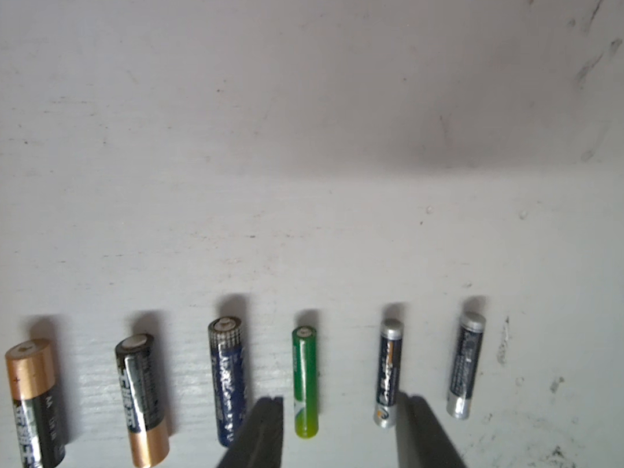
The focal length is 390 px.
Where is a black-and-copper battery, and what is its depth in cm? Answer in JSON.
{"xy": [32, 377], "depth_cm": 14.6}
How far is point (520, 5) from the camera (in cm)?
14.8
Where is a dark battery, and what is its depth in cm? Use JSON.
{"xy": [472, 324], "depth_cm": 16.1}
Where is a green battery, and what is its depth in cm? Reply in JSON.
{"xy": [306, 411], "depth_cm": 16.0}
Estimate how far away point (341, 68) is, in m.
0.15
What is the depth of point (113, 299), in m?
0.15
